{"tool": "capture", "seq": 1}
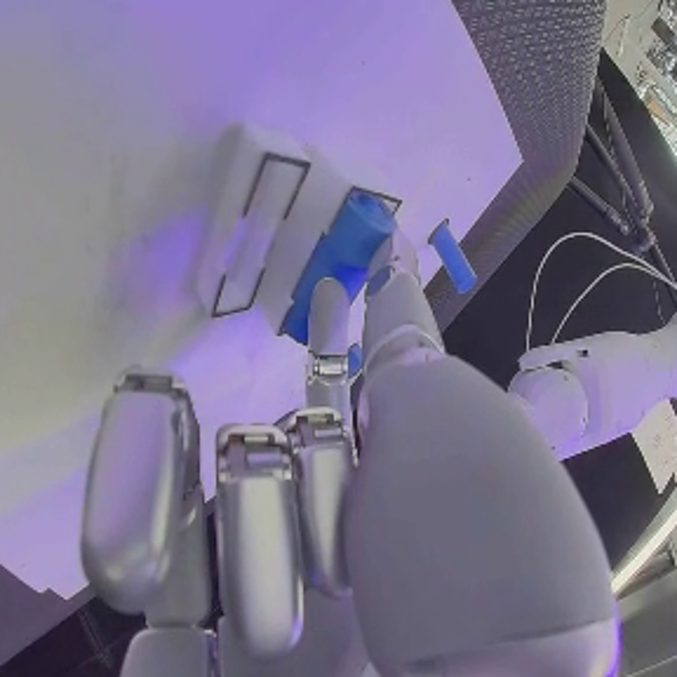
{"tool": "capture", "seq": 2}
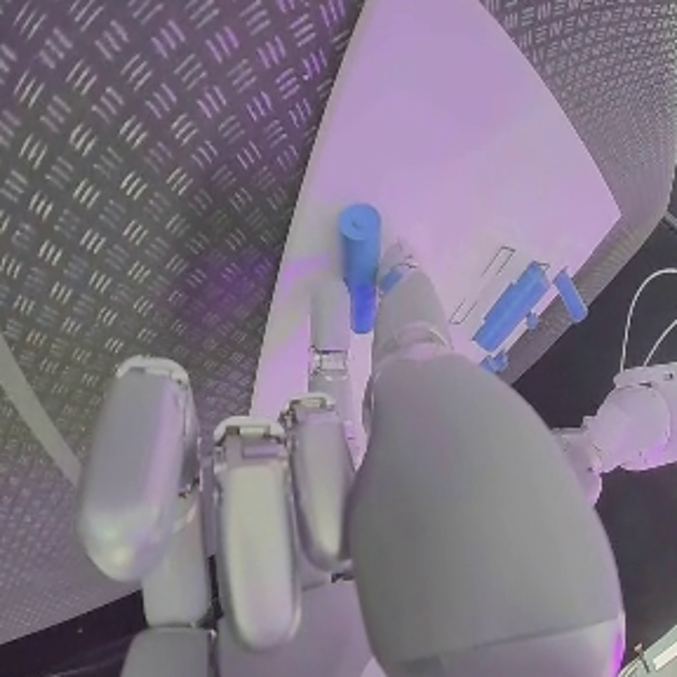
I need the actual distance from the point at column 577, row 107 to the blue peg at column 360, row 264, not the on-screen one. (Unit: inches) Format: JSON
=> {"result_in": 5.4}
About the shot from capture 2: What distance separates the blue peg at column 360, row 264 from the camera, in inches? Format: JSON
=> {"result_in": 4.7}
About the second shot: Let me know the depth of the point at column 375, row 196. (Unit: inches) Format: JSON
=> {"result_in": 4.3}
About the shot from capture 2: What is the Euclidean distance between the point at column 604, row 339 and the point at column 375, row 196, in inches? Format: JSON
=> {"result_in": 34.2}
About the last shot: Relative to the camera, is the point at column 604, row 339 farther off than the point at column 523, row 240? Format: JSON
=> {"result": true}
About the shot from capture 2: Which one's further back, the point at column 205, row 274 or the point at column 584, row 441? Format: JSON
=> {"result": "point at column 584, row 441"}
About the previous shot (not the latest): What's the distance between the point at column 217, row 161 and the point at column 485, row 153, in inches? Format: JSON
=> {"result_in": 7.5}
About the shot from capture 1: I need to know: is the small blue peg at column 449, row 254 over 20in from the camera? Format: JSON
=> {"result": false}
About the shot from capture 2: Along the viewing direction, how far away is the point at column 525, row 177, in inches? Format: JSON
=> {"result_in": 5.5}
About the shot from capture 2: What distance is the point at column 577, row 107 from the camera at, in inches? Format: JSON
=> {"result_in": 4.8}
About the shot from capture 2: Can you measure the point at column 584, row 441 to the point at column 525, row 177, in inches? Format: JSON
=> {"result_in": 12.8}
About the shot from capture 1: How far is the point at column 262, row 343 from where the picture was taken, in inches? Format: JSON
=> {"result_in": 7.0}
